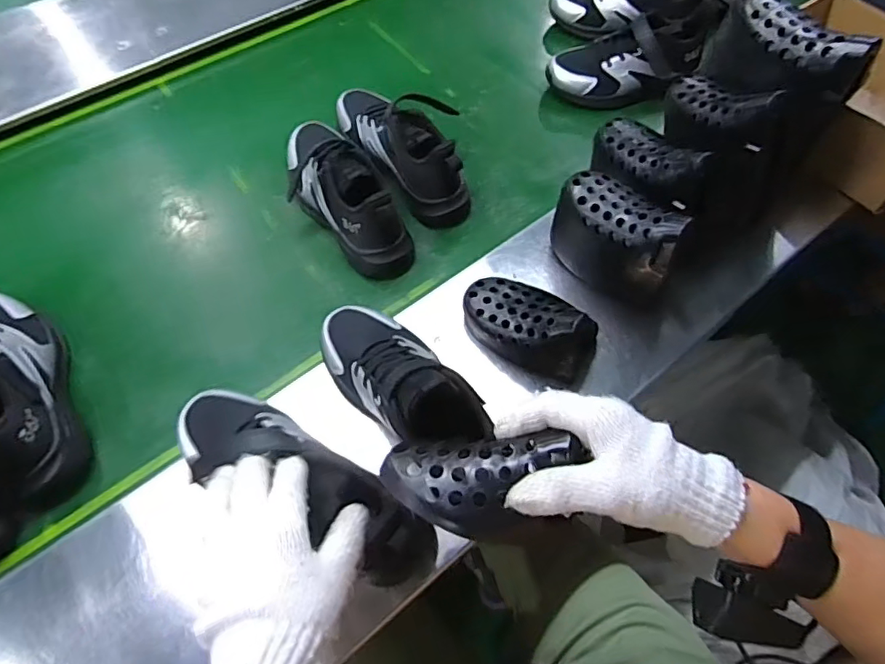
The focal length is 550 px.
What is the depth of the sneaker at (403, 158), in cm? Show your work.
Edges: (349, 89), (461, 223)
Physical size across the view ≈ 22.1 cm
Size in pixels = √((461 - 349)² + (223 - 89)²) = 175 px
Distance from the camera = focal length × physical size / size in pixels = 550 × 22.1 / 175 = 69.5 cm
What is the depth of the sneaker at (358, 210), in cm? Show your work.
Edges: (290, 135), (411, 267)
Physical size across the view ≈ 21.4 cm
Size in pixels = √((411 - 290)² + (267 - 135)²) = 179 px
Distance from the camera = focal length × physical size / size in pixels = 550 × 21.4 / 179 = 65.8 cm
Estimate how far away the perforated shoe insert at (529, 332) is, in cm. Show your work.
Edges: (464, 295), (592, 359)
Physical size across the view ≈ 14.4 cm
Size in pixels = √((592 - 464)² + (359 - 295)²) = 143 px
Distance from the camera = focal length × physical size / size in pixels = 550 × 14.4 / 143 = 55.4 cm
